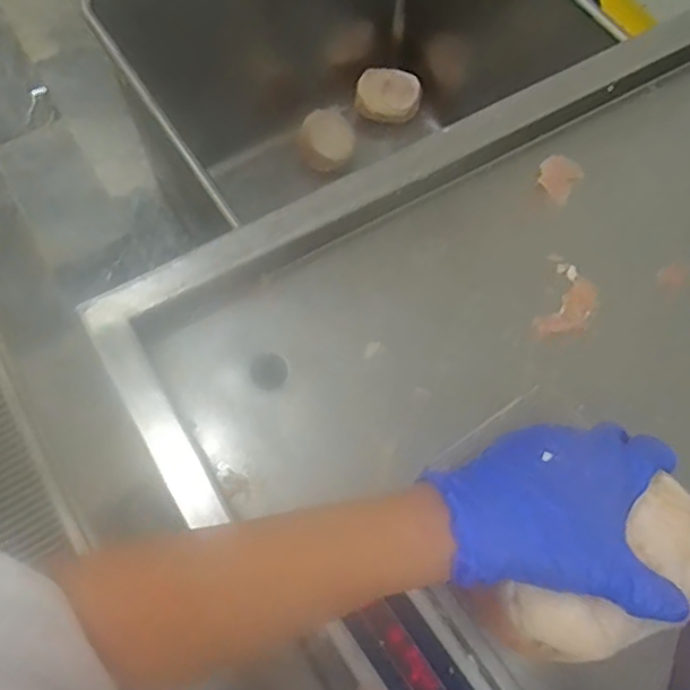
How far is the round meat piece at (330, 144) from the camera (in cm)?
143.1
